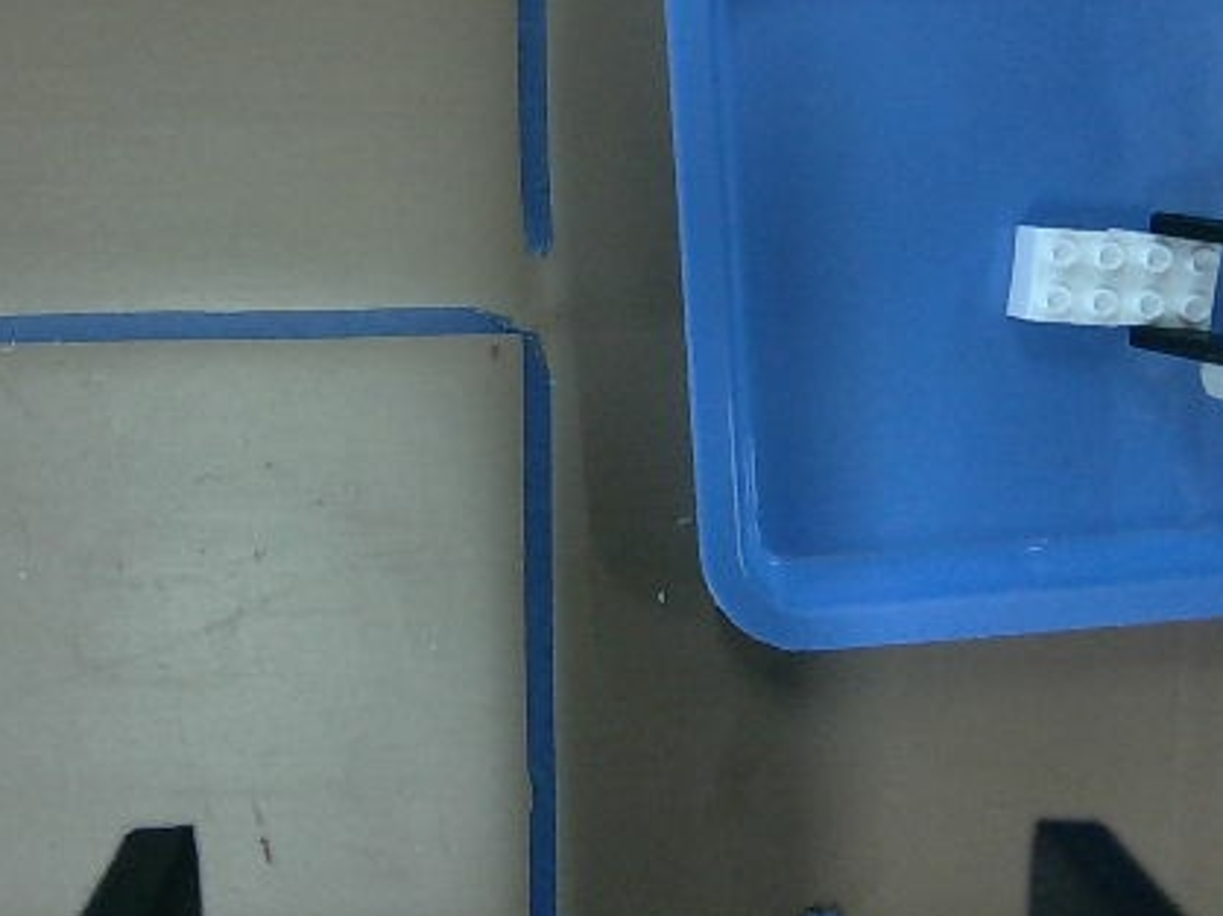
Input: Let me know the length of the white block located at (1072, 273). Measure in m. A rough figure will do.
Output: 0.07 m
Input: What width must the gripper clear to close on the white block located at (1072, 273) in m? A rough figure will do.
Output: 0.03 m
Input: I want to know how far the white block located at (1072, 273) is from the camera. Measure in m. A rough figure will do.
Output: 0.46 m
